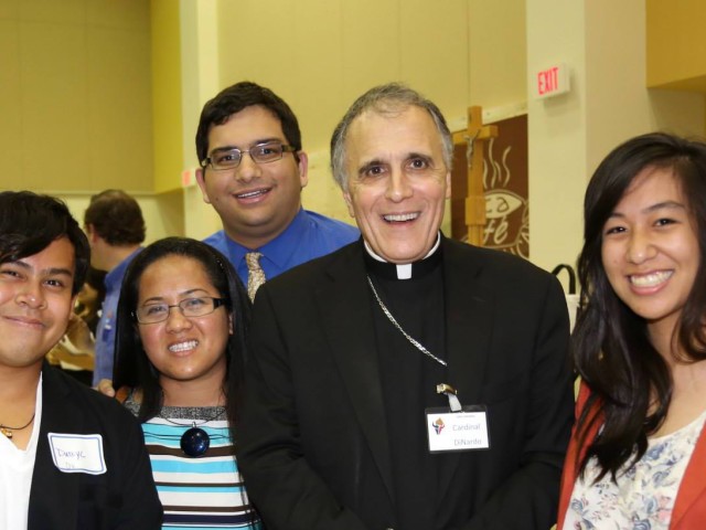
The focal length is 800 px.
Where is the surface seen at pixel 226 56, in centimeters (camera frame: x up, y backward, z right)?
(270, -1039, -164)

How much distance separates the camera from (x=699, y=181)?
180 centimetres

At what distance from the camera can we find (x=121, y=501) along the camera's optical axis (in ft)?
6.90

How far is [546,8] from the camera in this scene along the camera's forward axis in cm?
539

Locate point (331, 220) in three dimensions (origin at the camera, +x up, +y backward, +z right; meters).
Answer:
(0.19, -3.43, -0.09)

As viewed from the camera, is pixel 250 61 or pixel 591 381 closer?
pixel 591 381

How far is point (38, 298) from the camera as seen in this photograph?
6.77ft

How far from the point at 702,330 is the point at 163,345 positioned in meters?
1.54

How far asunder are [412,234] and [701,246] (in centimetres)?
69

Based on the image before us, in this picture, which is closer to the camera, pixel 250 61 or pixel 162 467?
pixel 162 467

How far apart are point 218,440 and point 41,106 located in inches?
415

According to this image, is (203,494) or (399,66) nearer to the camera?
(203,494)

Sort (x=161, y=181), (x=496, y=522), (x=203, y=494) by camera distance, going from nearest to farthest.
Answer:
(x=496, y=522) → (x=203, y=494) → (x=161, y=181)

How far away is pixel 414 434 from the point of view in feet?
6.52

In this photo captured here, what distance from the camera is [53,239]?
2137mm

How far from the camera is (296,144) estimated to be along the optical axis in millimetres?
3119

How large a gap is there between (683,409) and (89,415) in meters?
1.50

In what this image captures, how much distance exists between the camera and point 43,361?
7.28 feet

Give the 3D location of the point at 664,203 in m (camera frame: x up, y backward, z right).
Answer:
(0.14, -1.81, 0.70)

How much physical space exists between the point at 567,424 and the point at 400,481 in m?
0.45

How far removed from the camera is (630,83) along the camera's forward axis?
5.20 m

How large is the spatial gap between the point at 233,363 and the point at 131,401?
36cm

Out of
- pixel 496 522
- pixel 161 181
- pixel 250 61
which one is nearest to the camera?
pixel 496 522
